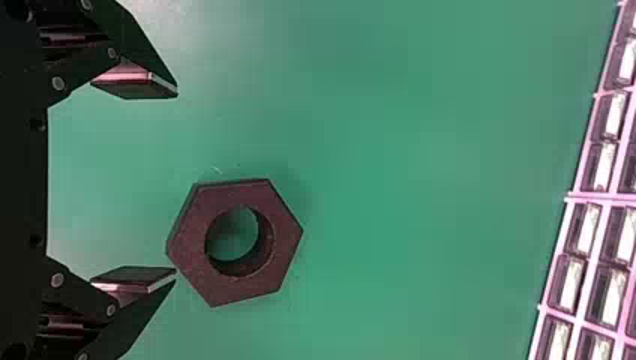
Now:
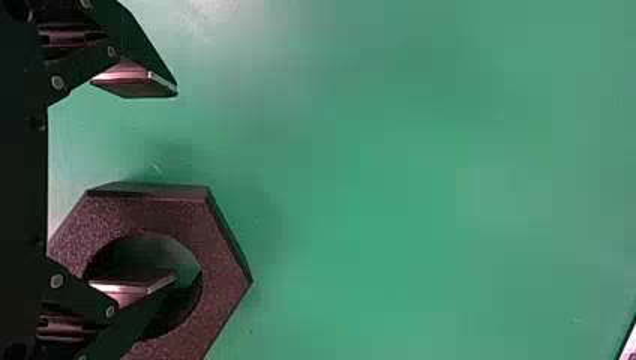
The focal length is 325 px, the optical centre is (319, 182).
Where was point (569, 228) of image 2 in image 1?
[503, 172]
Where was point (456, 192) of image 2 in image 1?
[420, 158]
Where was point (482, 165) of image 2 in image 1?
[435, 136]
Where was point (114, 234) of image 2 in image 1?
[217, 211]
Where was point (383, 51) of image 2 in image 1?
[355, 66]
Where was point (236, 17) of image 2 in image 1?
[254, 57]
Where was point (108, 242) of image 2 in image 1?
[214, 217]
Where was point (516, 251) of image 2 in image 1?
[469, 194]
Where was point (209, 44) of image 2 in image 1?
[239, 79]
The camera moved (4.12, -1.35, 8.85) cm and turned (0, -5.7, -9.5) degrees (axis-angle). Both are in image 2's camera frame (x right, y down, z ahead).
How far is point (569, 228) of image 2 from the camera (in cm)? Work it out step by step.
Same point in image 1: (503, 172)
Lens distortion: small
With the camera's turn undone = (503, 172) rotated by (0, 5.7, 9.5) degrees = (547, 207)
Shift in x = 547 - 569 = -22 px
Pixels from centre = 547 - 319 = 228 px
Depth = (focal length × move right - pixels from centre × move ahead) / shift = (325 × 4.12 - 228 × 8.85) / (-22) = (1339 - 2017.8) / (-22) = -678.8 / (-22) = 30.9 cm
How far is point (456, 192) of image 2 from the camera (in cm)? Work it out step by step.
Same point in image 1: (420, 158)
Lens distortion: small
With the camera's turn undone = (420, 158) rotated by (0, 5.7, 9.5) degrees = (459, 177)
Shift in y = 177 - 192 = -15 px
Pixels from centre = 177 - 182 = -5 px
Depth = (focal length × move down - pixels from centre × move ahead) / shift = (325 × (-1.35) - (-5) × 8.85) / (-15) = (-438.75 - (-44.25)) / (-15) = -394.5 / (-15) = 26.3 cm
